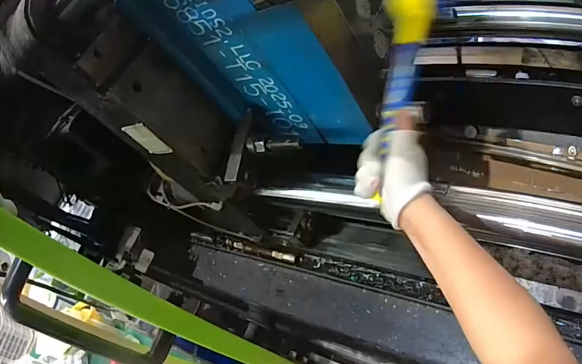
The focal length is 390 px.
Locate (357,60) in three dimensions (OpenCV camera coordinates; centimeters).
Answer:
(8.1, -15.3, 47.2)

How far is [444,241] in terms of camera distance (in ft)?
1.175

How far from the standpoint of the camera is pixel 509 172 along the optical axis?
2.537 feet

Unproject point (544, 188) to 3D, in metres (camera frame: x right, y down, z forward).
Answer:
(0.539, -0.012, 0.718)

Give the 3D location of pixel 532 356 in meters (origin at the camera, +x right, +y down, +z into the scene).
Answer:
(0.227, 0.149, 0.288)

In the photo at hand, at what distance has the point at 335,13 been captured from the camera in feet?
1.404

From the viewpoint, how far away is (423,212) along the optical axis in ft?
1.243

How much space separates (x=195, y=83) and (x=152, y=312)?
0.323 m

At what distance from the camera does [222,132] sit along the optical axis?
1.876ft

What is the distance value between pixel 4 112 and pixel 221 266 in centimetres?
64.6

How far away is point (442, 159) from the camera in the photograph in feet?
2.992

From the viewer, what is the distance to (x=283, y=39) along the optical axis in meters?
0.430

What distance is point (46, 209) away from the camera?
4.800 feet

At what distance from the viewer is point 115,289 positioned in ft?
0.923
